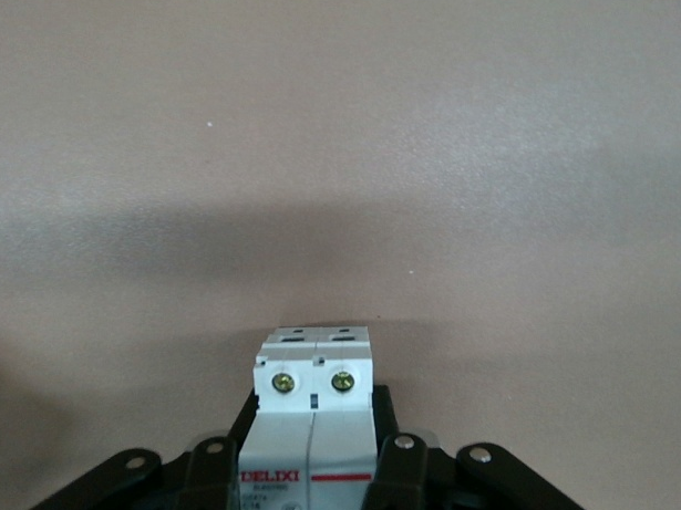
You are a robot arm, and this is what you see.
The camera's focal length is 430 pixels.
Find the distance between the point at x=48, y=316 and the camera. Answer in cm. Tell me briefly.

17.4cm.

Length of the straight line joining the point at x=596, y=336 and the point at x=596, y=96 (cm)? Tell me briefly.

Estimated: 9.1cm.

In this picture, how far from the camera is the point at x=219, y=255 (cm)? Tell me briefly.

Depth: 16.8cm.

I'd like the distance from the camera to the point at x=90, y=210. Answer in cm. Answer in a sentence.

It's roughly 16.8cm from the lens.

